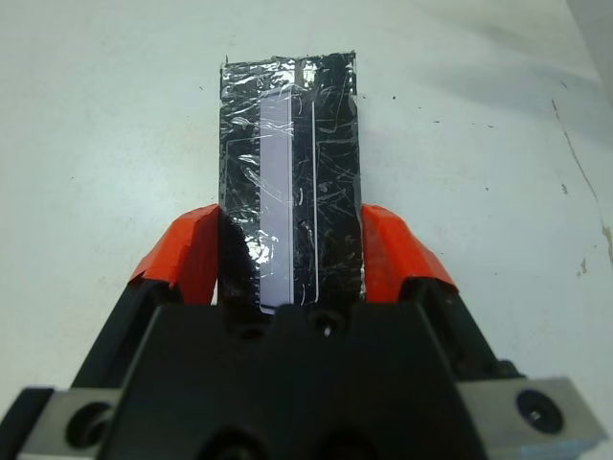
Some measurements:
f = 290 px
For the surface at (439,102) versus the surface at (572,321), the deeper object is the surface at (439,102).
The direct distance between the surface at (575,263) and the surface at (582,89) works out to 15 cm.
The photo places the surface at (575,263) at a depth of 16 cm.
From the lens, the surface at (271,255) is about 11 cm away.
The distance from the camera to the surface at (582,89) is 21 cm.
